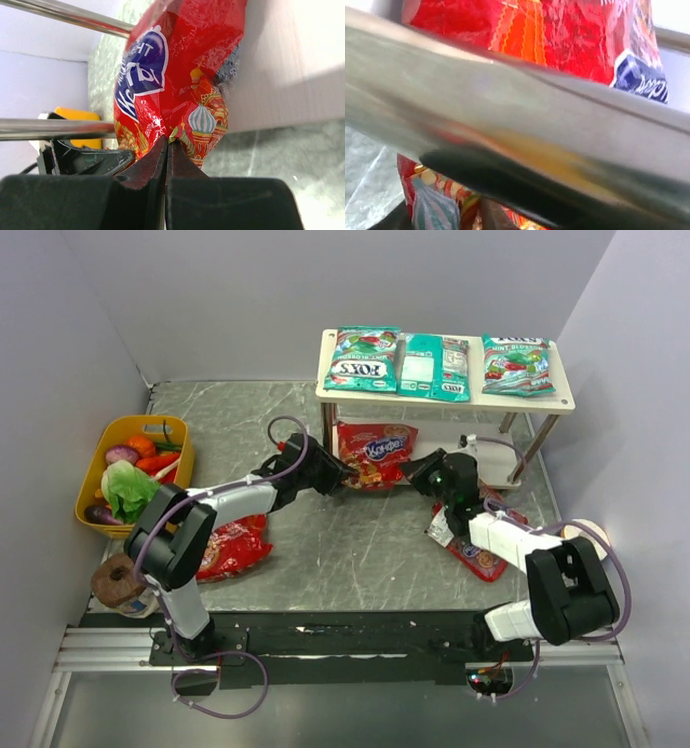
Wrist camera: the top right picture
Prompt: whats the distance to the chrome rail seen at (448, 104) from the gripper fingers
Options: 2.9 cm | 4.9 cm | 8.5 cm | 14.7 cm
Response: 8.5 cm

